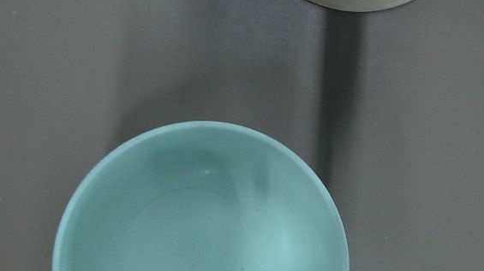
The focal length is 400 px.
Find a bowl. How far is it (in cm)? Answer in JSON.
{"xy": [200, 241], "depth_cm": 23.2}
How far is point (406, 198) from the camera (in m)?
0.244
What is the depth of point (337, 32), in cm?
24.6
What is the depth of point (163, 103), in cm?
24.0
